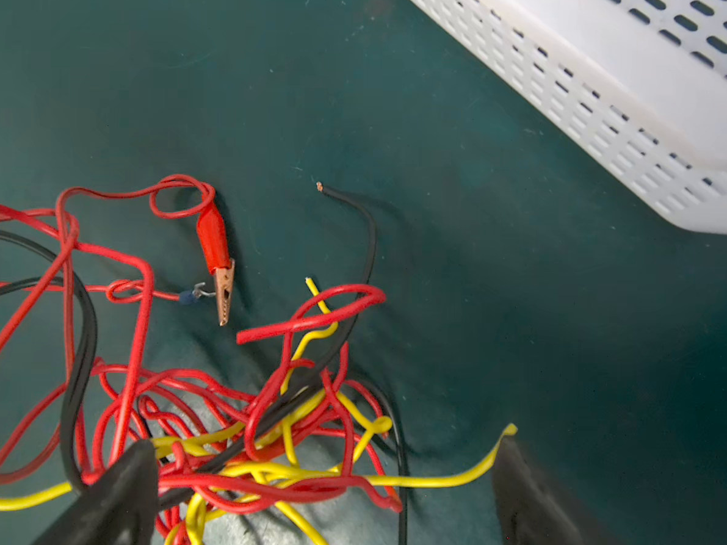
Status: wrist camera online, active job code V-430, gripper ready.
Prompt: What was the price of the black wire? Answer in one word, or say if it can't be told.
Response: Unknown

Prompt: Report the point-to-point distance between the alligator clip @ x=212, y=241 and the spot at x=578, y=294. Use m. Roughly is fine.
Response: 0.17 metres

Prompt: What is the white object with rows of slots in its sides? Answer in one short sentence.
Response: It is a white plastic basket.

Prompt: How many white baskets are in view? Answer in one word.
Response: One

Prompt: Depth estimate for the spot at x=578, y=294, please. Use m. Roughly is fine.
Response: 0.18 metres

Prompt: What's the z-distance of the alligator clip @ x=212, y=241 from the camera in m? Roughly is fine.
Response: 0.20 metres

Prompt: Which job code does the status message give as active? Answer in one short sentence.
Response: The active job code is V-430.

